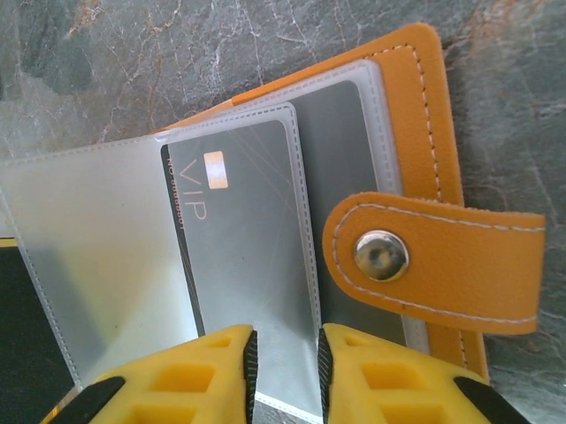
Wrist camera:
- Which is closer to the camera if you compare point (429, 89) and point (196, 228)?
A) point (429, 89) B) point (196, 228)
- A) point (429, 89)
- From where this photo was taken, how far away is point (417, 17)?
A) 15.1cm B) 7.6cm
- B) 7.6cm
- camera to point (289, 148) distance pls
A) 8.9cm B) 4.8cm C) 2.6cm
- A) 8.9cm
- camera to point (236, 408) distance pls
A) 23.0cm B) 3.5cm C) 6.5cm D) 12.2cm
- C) 6.5cm
- what depth is point (453, 235) at
A) 6.5cm B) 9.8cm
- A) 6.5cm
- In this picture, how far from the camera is point (326, 327)?
A) 16.1cm B) 8.6cm
- B) 8.6cm
